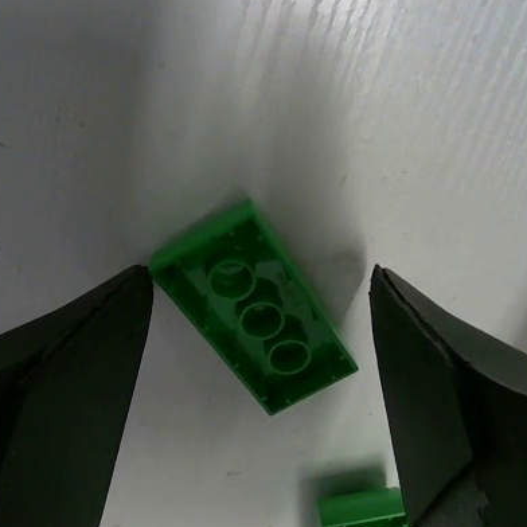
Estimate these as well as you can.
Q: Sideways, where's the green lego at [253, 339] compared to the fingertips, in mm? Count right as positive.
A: -2
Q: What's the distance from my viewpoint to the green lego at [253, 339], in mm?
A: 153
